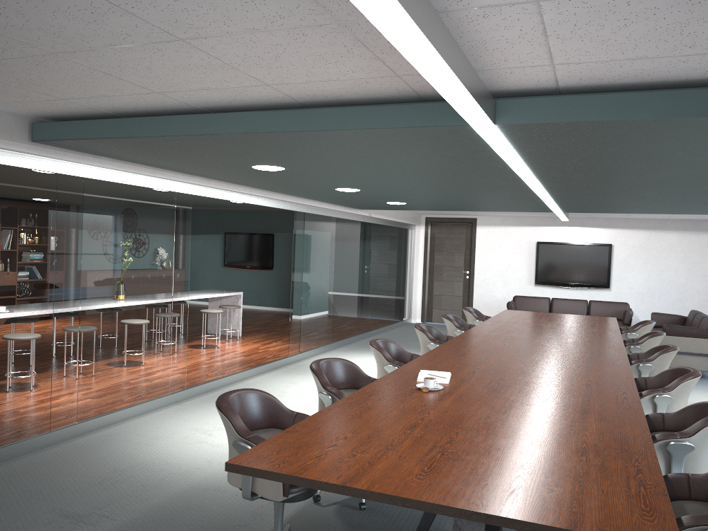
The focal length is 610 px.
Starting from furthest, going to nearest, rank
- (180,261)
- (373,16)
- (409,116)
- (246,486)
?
(180,261)
(409,116)
(246,486)
(373,16)

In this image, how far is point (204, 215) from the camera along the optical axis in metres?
14.4

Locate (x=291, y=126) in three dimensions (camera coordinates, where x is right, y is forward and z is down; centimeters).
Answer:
(-32, 317, -72)

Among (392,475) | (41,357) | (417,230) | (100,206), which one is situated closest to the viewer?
(392,475)

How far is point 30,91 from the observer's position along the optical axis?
319cm

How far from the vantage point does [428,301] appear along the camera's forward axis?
12.4 m

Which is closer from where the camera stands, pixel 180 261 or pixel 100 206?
pixel 100 206

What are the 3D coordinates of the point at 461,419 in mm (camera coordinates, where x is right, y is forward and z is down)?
(477, 2718, 682)

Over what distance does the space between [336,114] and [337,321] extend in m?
5.99

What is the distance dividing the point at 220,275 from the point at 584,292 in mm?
7893

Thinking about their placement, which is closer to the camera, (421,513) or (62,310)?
(421,513)

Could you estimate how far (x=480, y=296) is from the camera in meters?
12.0

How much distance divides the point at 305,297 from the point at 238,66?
543cm

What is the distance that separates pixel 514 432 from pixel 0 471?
3.11 m

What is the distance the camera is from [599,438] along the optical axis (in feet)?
8.27

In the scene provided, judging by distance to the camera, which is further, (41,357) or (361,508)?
(41,357)

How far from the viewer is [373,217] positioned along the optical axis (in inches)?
394

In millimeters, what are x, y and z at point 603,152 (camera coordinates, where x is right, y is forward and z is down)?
(1383, 3402, -627)

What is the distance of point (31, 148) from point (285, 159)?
1.60 m

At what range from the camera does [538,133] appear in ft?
9.65

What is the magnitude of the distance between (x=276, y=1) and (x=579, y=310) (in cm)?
972

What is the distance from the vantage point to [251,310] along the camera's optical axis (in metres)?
13.6

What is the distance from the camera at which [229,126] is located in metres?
3.31
